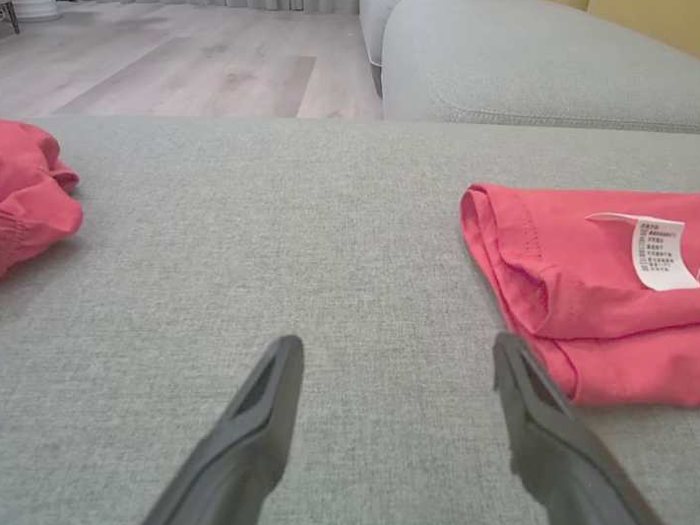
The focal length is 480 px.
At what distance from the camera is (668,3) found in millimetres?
1045

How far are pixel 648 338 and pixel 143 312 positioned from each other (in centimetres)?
19.2

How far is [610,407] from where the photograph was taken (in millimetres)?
154

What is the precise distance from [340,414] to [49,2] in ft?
11.10

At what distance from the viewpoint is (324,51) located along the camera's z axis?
7.757ft

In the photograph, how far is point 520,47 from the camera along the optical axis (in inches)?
29.10

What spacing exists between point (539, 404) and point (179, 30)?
299.2 cm

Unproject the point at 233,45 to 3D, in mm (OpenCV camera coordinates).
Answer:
(-537, -1011, 2416)

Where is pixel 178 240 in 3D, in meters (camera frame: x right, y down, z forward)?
(-0.079, -0.010, 0.236)

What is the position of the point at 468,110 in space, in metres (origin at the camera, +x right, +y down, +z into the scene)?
(0.146, -0.186, 0.601)

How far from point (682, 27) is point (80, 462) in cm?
127.7

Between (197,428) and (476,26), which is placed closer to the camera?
(197,428)

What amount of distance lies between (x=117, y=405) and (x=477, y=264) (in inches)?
5.98

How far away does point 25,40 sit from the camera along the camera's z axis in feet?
7.83

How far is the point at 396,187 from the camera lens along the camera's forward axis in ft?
0.92

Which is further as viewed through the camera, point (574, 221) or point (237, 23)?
point (237, 23)

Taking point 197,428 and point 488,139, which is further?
point 488,139

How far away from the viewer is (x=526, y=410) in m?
0.08

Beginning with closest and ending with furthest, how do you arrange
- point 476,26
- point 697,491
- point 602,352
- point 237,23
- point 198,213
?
point 697,491 < point 602,352 < point 198,213 < point 476,26 < point 237,23

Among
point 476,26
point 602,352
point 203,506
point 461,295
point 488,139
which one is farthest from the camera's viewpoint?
point 476,26

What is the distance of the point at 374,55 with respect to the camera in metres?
1.79

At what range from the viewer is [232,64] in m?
2.10

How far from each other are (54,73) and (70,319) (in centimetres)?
211.3
